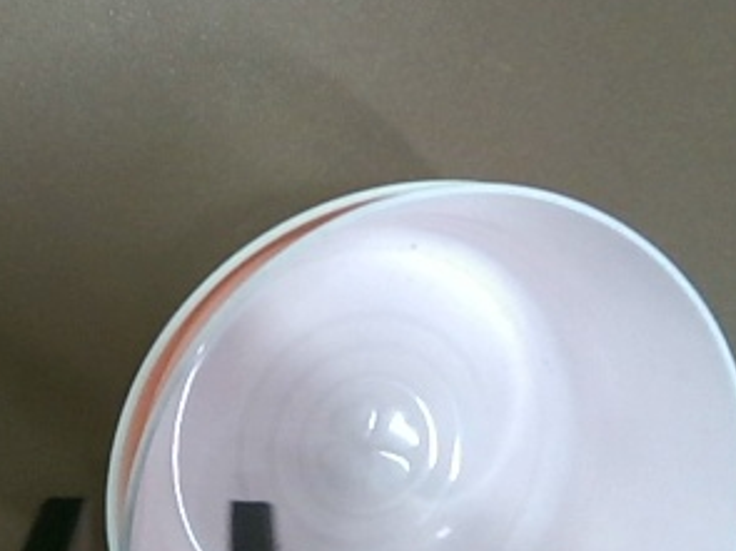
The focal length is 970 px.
### What's the depth to the spot at pixel (300, 200)?
around 21.5 cm

### is the spot at pixel (577, 420) further away than 48 cm from cam
no

### I'd like the distance from the camera to the white bowl @ (140, 445).
around 19.2 cm

### i need the depth for the spot at pixel (258, 195)
around 21.3 cm

### i need the depth for the spot at pixel (263, 372)
around 21.1 cm

### Estimate depth: the spot at pixel (537, 43).
around 21.8 cm

